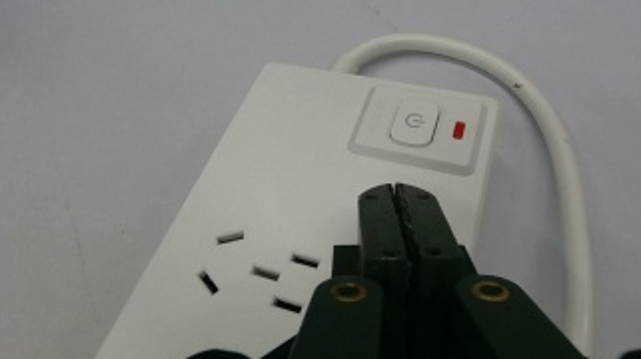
(1) If you scanned the image starting at its right edge, which would you reach last, the strip or the red light?
A: the strip
B: the red light
Solution: A
(2) Moving sideways at a steady speed, the red light would exit the picture quickest by heading which way, left or right?
A: right
B: left
Solution: A
(3) Listing them left to right as the camera sees them, which should I name first, the strip or the white power button seen at x=414, y=122?
A: the strip
B: the white power button
Solution: A
